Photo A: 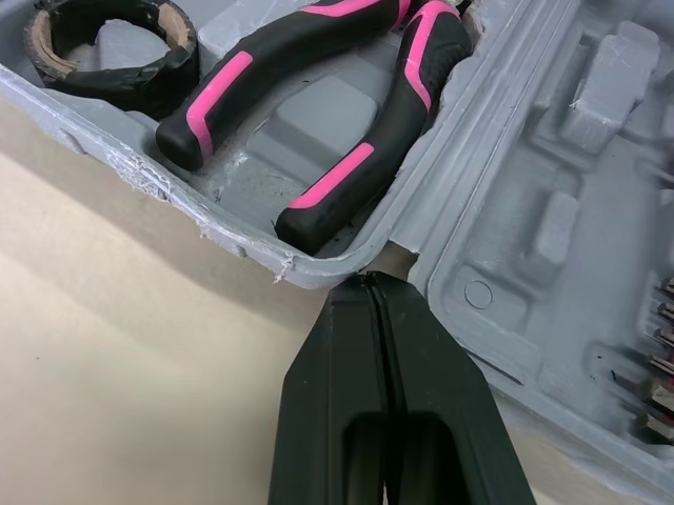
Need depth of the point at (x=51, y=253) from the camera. 11 cm
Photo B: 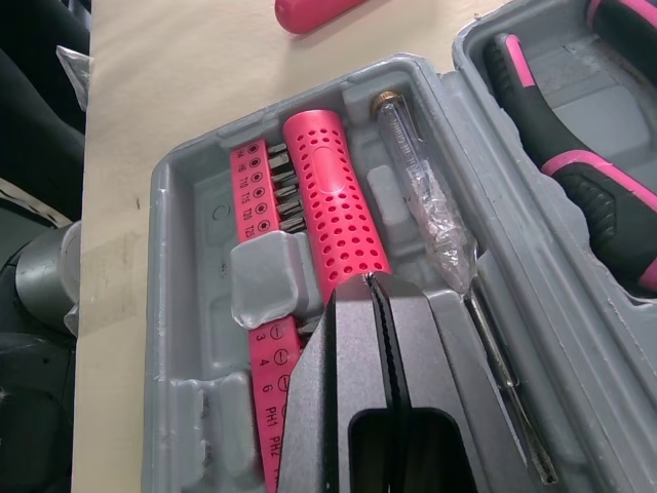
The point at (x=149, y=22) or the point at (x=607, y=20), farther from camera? the point at (x=149, y=22)
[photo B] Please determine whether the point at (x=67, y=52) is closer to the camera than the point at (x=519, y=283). no
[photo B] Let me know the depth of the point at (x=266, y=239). 14 cm
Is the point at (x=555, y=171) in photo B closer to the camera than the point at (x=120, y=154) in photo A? no
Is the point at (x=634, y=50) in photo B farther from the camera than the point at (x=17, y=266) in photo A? yes
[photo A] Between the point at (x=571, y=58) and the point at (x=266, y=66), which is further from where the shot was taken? the point at (x=571, y=58)
